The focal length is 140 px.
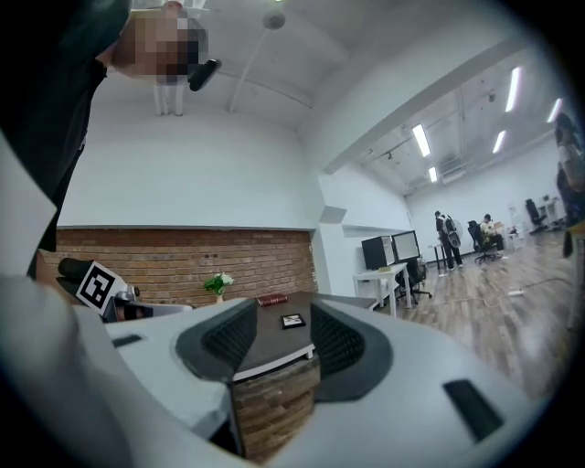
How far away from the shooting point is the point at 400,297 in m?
2.016

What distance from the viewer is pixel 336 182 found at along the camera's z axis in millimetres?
1703

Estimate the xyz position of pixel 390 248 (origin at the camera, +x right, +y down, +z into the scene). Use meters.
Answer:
(1.724, 0.245, 1.932)

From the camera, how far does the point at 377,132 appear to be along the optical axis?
1.047 m

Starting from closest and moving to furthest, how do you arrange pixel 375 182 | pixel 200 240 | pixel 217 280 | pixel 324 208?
pixel 217 280, pixel 200 240, pixel 324 208, pixel 375 182

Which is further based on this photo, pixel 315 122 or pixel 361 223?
pixel 361 223

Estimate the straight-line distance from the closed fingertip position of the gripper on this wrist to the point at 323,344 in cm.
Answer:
4.9

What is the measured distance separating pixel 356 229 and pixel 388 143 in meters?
2.054

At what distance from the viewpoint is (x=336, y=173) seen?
2.199 metres

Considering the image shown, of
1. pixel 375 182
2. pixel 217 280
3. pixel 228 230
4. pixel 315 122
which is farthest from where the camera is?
pixel 375 182

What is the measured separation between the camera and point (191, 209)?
972mm

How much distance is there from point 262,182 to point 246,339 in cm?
144.8

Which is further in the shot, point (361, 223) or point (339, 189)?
point (361, 223)

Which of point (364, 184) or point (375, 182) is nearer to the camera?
point (364, 184)

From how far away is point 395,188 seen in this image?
4046 mm

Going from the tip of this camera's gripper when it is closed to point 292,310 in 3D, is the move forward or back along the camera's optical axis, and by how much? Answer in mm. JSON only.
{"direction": "forward", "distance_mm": 737}

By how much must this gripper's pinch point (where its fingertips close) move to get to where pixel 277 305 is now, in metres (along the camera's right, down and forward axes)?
(-0.053, 0.506, 0.884)

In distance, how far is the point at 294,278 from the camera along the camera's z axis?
4.671 feet

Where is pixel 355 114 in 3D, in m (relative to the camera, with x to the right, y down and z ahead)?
(0.747, -1.268, 1.115)

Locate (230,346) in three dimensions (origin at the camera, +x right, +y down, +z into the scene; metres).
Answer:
(-0.032, 0.067, 0.065)

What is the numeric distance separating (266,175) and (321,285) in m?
1.383

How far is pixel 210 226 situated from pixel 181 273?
45.5 cm

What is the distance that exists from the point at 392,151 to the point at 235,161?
3.257m

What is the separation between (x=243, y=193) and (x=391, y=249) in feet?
7.696

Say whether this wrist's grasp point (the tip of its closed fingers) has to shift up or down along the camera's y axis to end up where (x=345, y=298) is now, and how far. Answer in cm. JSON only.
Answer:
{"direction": "down", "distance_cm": 42.3}

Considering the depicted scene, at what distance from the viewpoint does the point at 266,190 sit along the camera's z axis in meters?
1.377

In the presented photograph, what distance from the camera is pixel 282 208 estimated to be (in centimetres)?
141.7
